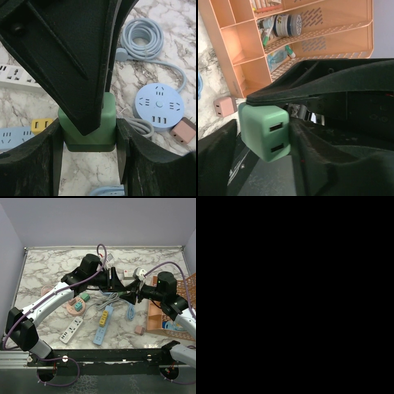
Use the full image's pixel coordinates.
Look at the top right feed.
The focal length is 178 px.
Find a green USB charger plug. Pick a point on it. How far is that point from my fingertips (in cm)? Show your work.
Where the fingertips would meet: at (262, 122), depth ≈ 14.9 cm
Green USB charger plug: at (264, 130), depth ≈ 13.2 cm
Ahead = object depth − fingertip depth = 13.2 − 14.9 = -1.7 cm
Right of the fingertips ≈ 0.2 cm
Down from the fingertips ≈ 0.4 cm
Distance = √(ahead² + right² + down²) = √((-1.7)² + 0.2² + 0.4²) = 1.8 cm
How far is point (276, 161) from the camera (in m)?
0.626
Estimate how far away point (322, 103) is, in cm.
18.6
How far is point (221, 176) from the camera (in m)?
0.095
